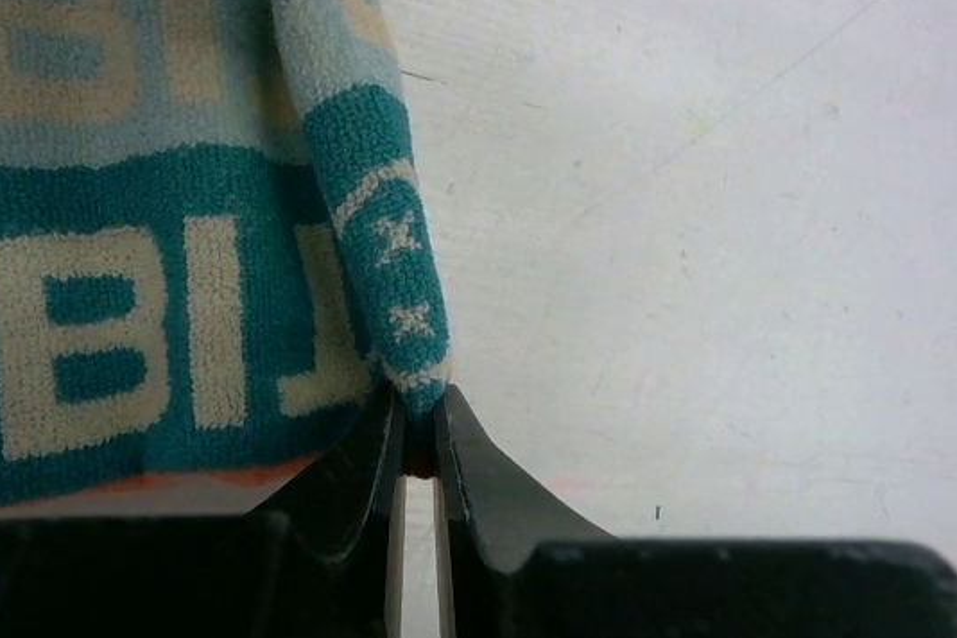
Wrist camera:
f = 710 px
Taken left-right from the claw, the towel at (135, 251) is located 2.3 in to the left.
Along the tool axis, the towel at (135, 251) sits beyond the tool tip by 0.9 in.
